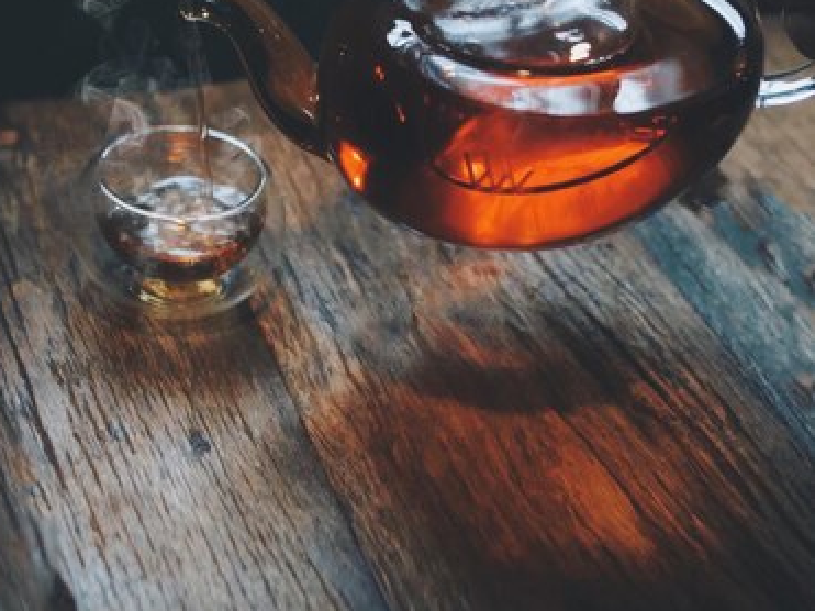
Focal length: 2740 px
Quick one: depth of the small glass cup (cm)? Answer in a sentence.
The distance between the camera and the small glass cup comes out to 83.6 centimeters.
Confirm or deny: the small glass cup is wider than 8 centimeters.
no
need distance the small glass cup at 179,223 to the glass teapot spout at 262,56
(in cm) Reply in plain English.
Straight-line distance, the small glass cup at 179,223 to the glass teapot spout at 262,56: 5.7 centimeters.
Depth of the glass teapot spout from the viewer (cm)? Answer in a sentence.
Along the camera's viewing axis, the glass teapot spout is 84.4 centimeters out.
